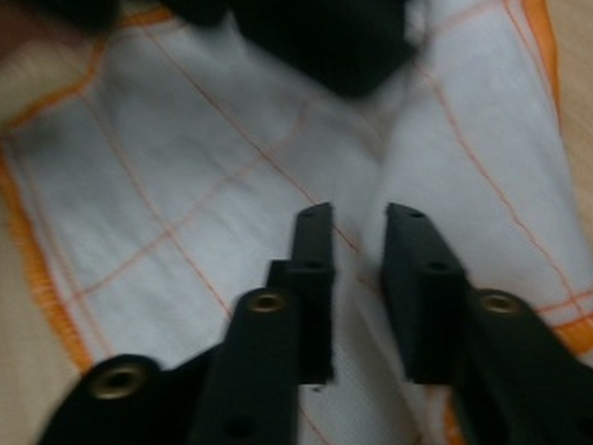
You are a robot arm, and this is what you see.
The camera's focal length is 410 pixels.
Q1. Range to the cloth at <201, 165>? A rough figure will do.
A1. 16 cm

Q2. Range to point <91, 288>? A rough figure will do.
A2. 14 cm

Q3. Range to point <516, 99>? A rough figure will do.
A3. 10 cm

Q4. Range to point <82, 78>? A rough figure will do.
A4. 19 cm

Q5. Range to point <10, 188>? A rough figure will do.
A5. 17 cm

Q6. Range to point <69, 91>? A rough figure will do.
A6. 19 cm

